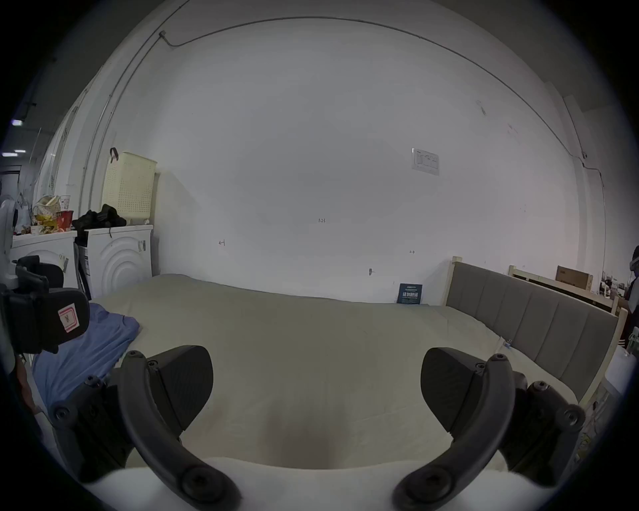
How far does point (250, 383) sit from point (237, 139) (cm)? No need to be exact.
135 centimeters
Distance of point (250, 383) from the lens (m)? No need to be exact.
0.39 meters
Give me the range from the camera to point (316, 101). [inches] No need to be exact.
40 inches
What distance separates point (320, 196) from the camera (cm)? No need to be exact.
110 centimeters
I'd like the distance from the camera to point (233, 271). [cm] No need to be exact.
117 centimeters
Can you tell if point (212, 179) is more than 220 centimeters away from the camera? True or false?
false
